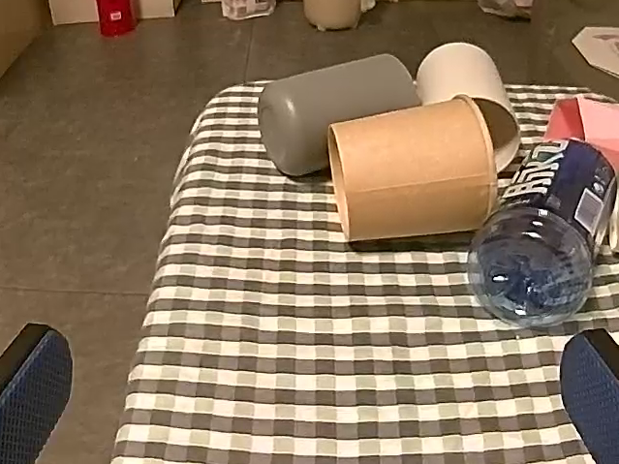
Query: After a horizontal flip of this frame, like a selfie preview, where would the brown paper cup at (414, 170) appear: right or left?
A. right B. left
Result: B. left
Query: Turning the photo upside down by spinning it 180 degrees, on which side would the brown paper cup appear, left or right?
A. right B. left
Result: B. left
